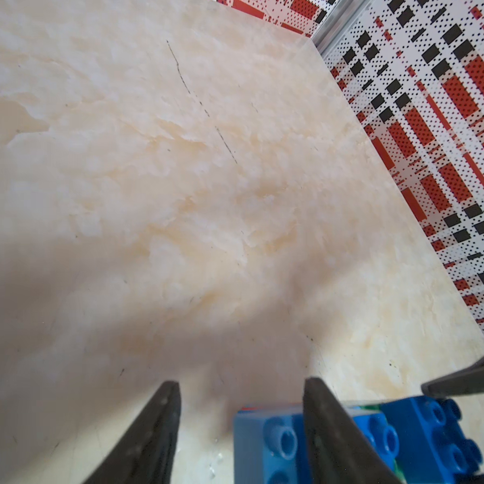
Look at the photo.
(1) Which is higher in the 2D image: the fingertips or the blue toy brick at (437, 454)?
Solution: the fingertips
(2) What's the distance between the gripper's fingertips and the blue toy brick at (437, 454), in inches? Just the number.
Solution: 3.7
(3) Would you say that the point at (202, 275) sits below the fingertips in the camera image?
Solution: no
